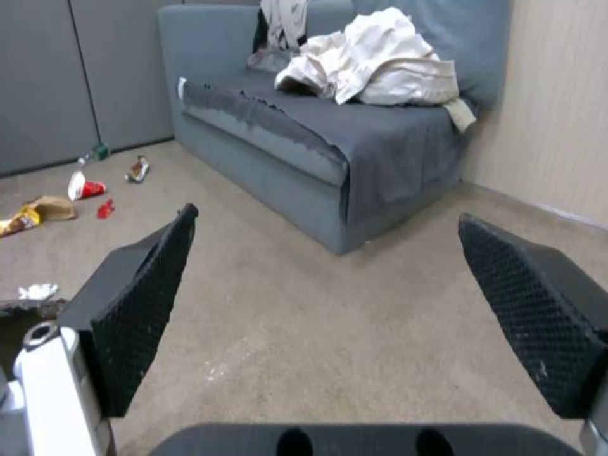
farther from viewpoint pixel (19, 50) vs pixel (416, 287):
pixel (19, 50)
distance camera to pixel (306, 253):
929 millimetres
measured depth of pixel (415, 38):
968 millimetres
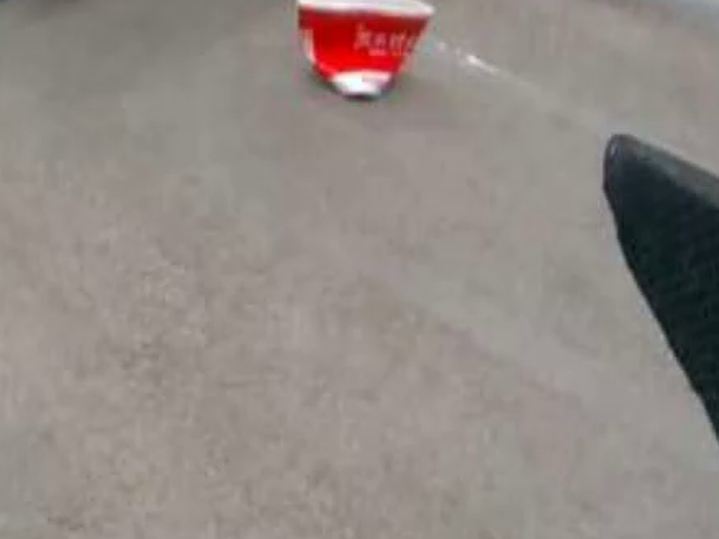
farther from viewpoint pixel (176, 484) vs pixel (305, 274):
pixel (305, 274)
distance camera to pixel (536, 61):
1075 millimetres
measured depth of pixel (323, 500):
515 millimetres
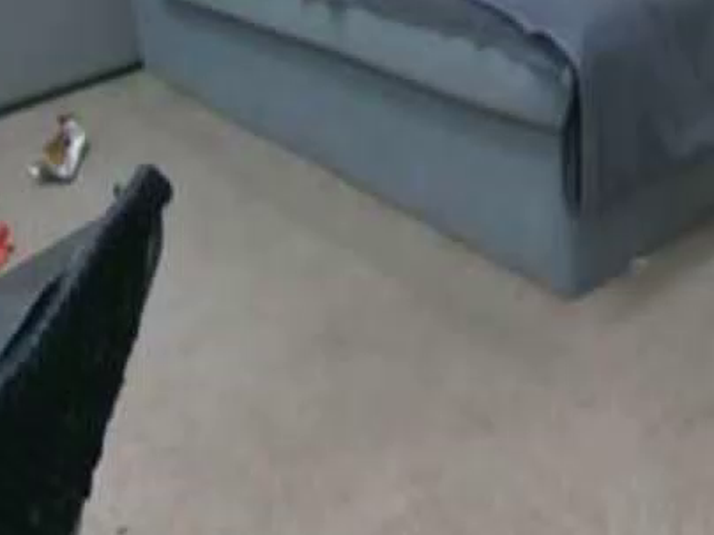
farther from viewpoint pixel (513, 241) vs pixel (23, 232):
pixel (23, 232)
distance camera to pixel (462, 354):
984 millimetres
measured depth of pixel (541, 384):
913 millimetres
